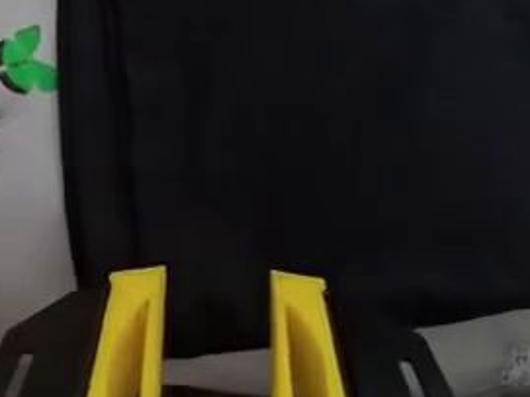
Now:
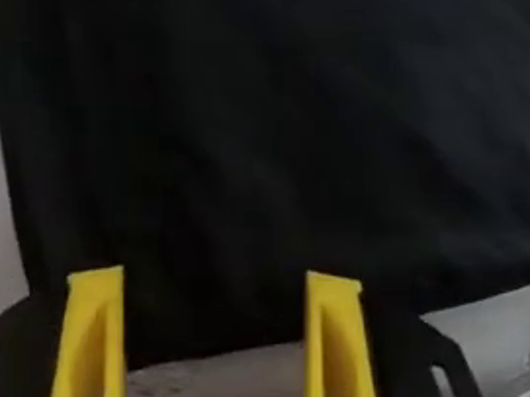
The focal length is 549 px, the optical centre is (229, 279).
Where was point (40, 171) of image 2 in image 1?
[87, 165]
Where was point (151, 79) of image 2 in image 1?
[187, 97]
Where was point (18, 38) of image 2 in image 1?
[79, 50]
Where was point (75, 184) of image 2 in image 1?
[115, 179]
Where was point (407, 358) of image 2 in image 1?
moved
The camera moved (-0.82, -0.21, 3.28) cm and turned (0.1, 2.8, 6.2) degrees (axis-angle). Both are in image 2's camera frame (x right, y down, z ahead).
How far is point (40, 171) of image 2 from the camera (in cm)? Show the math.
Match in image 1: (87, 165)
Lens distortion: too large to triangulate
Estimated depth: about 16.1 cm
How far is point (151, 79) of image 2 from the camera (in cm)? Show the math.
Match in image 1: (187, 97)
Lens distortion: too large to triangulate
Estimated depth: about 17.2 cm
